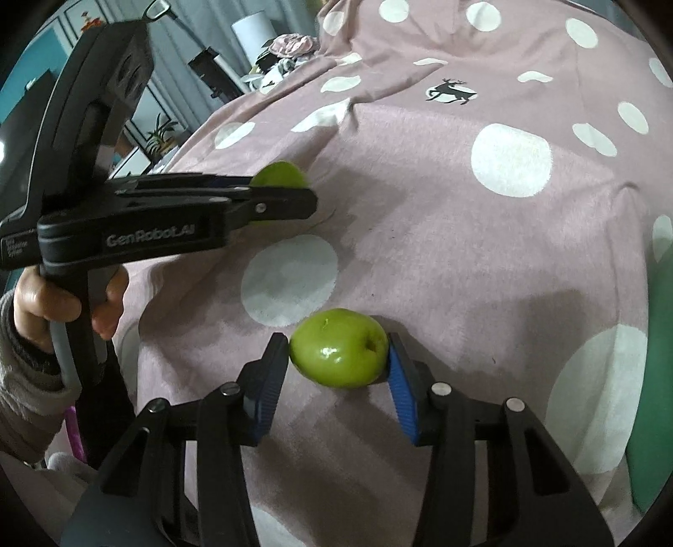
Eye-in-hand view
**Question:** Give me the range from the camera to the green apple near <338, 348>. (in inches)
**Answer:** In this image, the depth of the green apple near <338, 348> is roughly 3.8 in.

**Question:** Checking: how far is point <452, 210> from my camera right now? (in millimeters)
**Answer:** The camera is separated from point <452, 210> by 162 mm.

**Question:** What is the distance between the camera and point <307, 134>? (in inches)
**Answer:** Point <307, 134> appears at a camera distance of 8.4 in.

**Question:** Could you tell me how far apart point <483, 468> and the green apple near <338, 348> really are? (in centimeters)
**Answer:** The actual distance between point <483, 468> and the green apple near <338, 348> is close to 8.8 cm.

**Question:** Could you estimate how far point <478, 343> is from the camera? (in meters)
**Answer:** From the viewpoint of this photo, point <478, 343> is 0.111 m away.

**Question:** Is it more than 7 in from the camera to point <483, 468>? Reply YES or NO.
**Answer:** NO.

